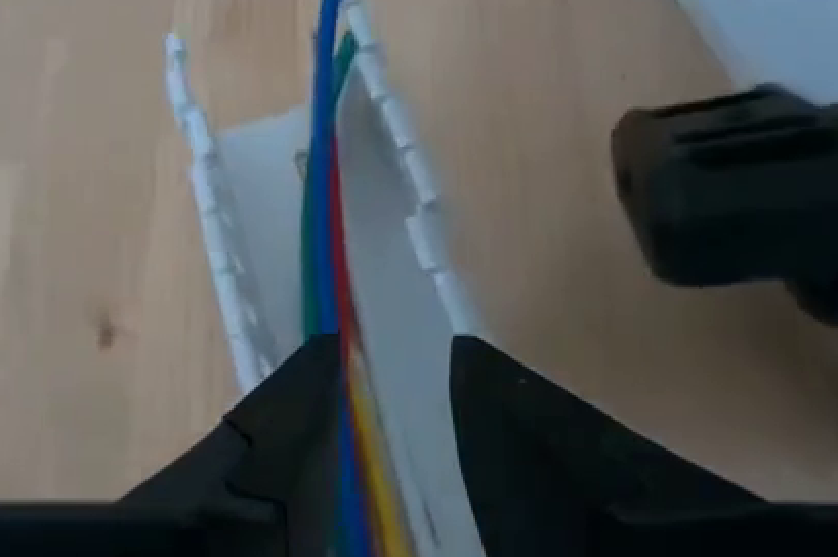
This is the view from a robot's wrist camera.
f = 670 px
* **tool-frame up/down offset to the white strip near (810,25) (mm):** 51 up
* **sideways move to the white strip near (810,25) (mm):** 127 right
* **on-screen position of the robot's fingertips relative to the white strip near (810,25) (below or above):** below
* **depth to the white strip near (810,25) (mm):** 193
